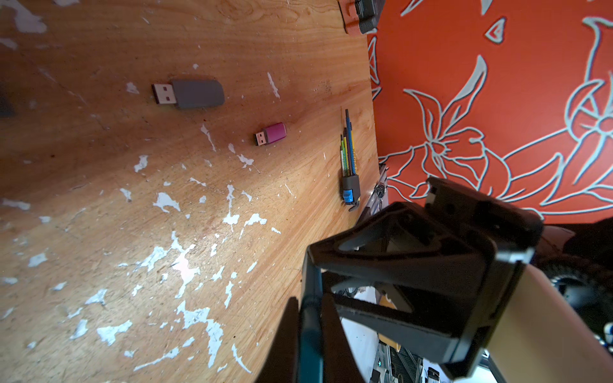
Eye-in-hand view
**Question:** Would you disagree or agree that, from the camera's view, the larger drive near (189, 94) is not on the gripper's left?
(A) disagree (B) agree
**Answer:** A

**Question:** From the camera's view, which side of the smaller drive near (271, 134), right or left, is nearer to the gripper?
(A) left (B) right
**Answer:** B

